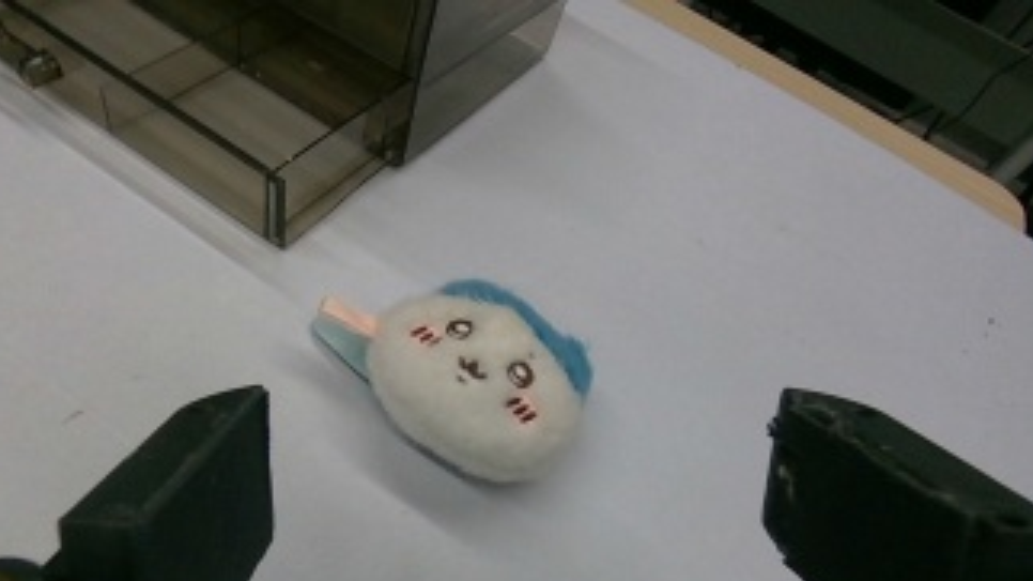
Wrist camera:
grip width for the small plush toy at (476,373) ... 6.1 cm.
